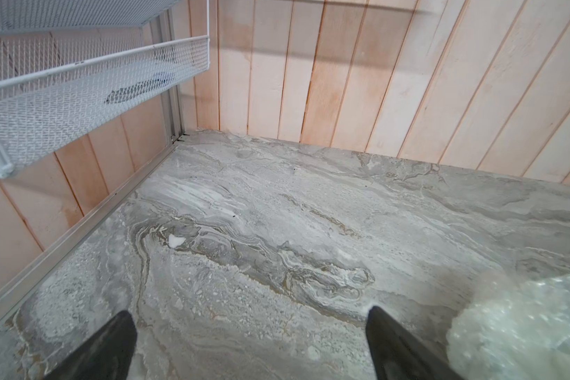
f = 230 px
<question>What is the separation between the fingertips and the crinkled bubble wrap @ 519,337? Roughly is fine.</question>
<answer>Distance is 19cm.</answer>
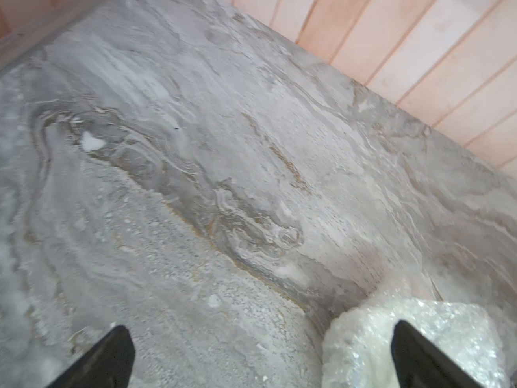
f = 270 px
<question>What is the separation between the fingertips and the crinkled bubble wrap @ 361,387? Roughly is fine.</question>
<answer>Distance is 13cm.</answer>
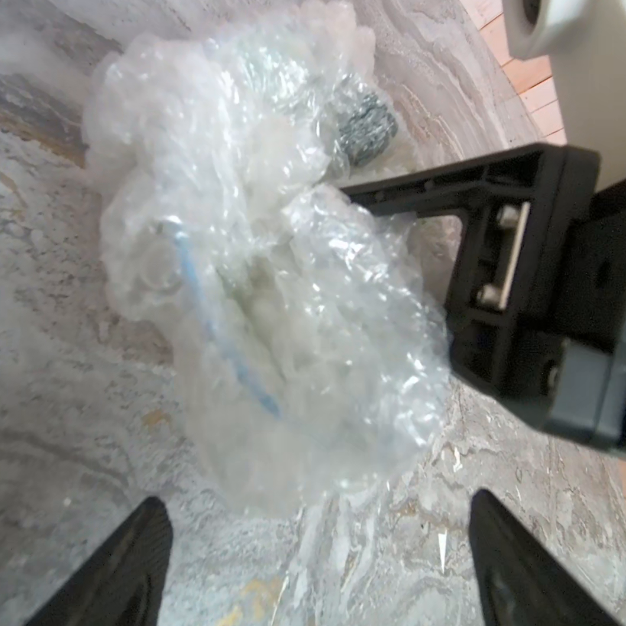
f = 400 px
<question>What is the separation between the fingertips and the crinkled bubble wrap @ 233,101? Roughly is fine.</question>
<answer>Distance is 10cm.</answer>
